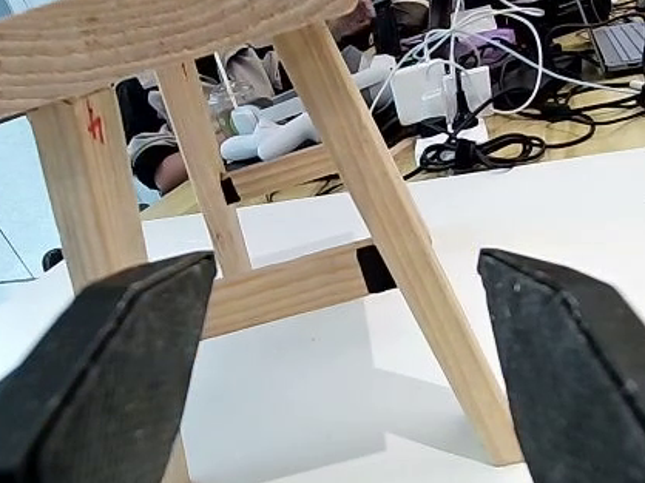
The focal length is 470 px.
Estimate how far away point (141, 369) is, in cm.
7.1
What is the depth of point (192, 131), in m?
0.35
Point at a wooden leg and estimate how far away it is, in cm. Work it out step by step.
Location: (307, 51)
Opposite edges: (383, 256), (423, 236)
Span in the image = √((423 - 383)² + (256 - 236)²) = 45 px
Real span ≈ 1.8 cm
Depth = focal length × real span / span in the image = 470 × 1.8 / 45 = 18.8 cm
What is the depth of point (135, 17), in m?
0.15
